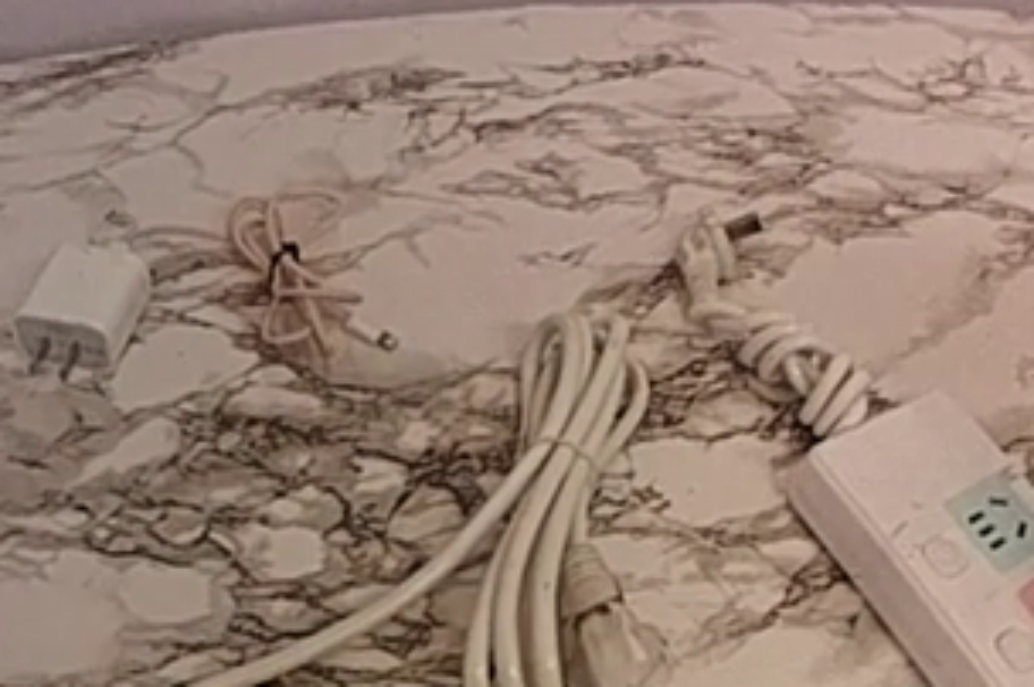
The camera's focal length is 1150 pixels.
Hey, can you tell me if the plug seen at column 83, row 311 is wider than 0.7 inches?
yes
In which direction, left or right, would the plug seen at column 83, row 311 need to slide to be horizontally centred in this wrist-camera image?
right
